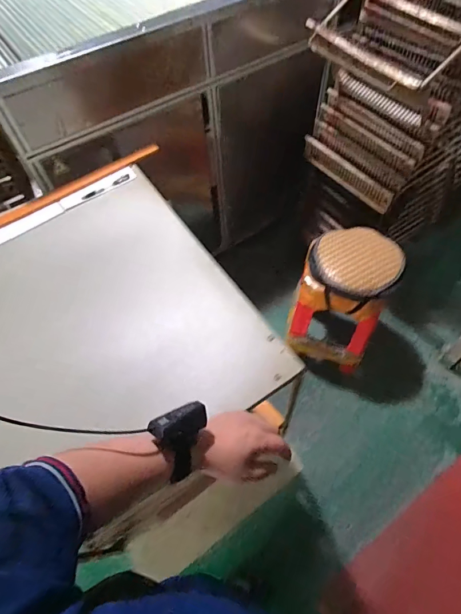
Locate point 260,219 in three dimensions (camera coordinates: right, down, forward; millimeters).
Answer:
(138, -401, 1674)

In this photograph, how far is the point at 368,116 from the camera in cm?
120.2

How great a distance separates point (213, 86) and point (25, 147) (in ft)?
1.93

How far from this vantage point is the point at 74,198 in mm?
996

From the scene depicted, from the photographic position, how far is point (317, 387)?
150.6cm

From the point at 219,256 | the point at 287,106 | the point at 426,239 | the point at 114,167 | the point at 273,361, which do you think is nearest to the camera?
the point at 273,361

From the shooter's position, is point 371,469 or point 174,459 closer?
point 174,459

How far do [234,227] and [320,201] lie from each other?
39.5 cm

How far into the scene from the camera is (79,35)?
100.8cm

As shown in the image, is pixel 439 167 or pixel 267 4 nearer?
pixel 267 4

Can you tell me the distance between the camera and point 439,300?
2071 mm

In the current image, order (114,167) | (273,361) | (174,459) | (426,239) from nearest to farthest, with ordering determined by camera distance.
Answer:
(174,459), (273,361), (114,167), (426,239)

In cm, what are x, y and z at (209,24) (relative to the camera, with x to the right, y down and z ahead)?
(-5.8, -78.9, 101.9)

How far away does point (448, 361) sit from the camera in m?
1.48

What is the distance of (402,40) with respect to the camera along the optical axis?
3.465ft

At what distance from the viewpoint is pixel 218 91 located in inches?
46.36

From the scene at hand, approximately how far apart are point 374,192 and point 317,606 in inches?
54.26

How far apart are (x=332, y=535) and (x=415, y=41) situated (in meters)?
1.56

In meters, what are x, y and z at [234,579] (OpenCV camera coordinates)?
(0.014, 0.901, 1.204)

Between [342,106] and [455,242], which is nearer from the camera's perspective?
[342,106]

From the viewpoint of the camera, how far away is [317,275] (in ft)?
3.90

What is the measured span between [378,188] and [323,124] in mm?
311

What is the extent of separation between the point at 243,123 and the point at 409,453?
1351 millimetres
